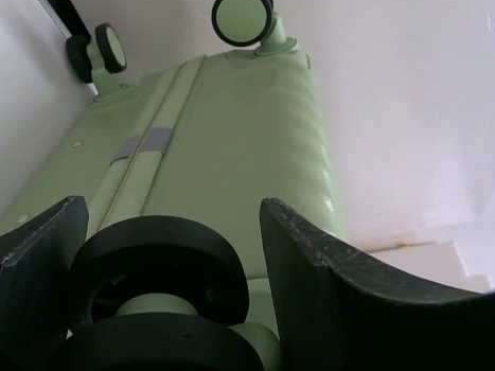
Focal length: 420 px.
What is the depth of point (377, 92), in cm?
57.6
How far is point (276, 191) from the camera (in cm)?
21.3
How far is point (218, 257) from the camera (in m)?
0.110
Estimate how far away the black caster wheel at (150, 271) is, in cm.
11.4
